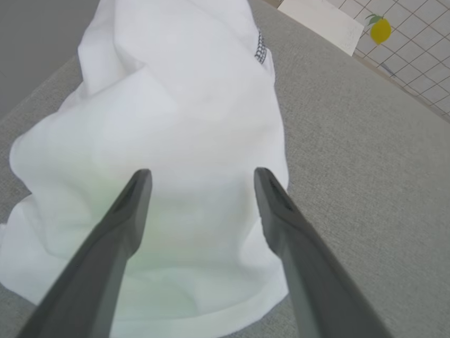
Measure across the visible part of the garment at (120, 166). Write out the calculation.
Real span ≈ 14.4 cm
Opposite edges: (11, 166), (286, 166)
Span in pixels = 286 − 11 = 275 px
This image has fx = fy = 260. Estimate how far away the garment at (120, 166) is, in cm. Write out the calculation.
Distance from the camera = focal length × real span ÷ span in pixels = 260 × 14.4 ÷ 275 = 13.6 cm
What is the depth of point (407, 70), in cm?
68.0
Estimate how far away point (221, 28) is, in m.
0.157
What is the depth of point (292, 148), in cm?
22.5
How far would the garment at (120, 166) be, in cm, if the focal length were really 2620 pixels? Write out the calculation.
Distance from the camera = focal length × real span ÷ span in pixels = 2620 × 14.4 ÷ 275 = 137.2 cm
